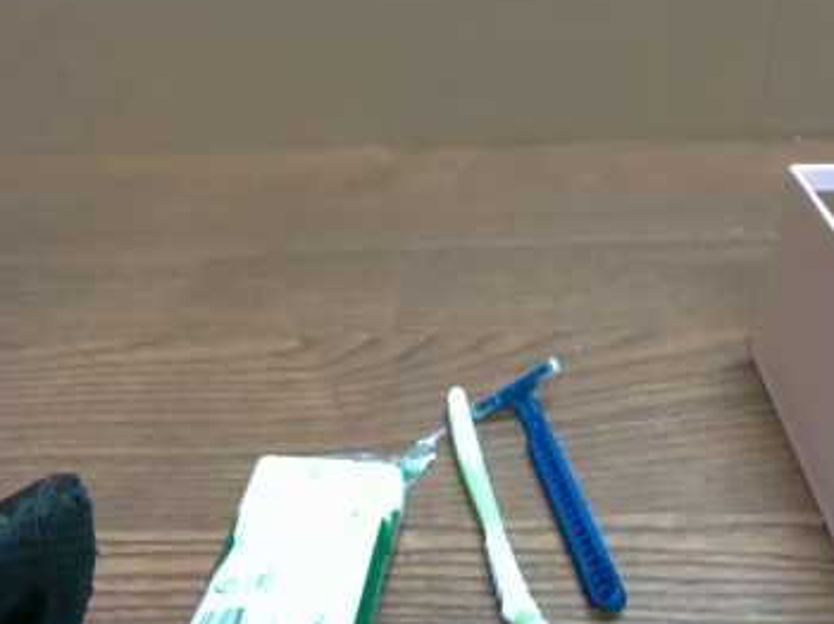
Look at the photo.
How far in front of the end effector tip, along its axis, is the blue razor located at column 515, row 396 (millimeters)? 213 mm.
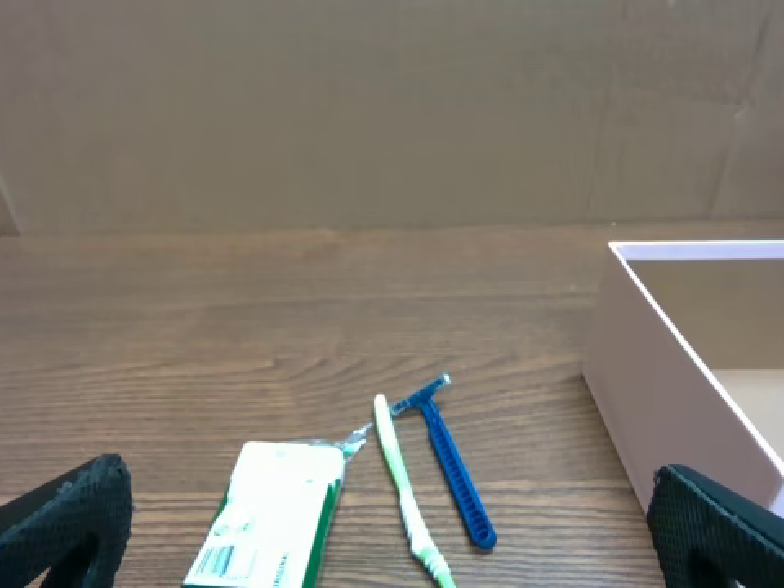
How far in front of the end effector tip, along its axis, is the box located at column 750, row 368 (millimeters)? 248 mm.
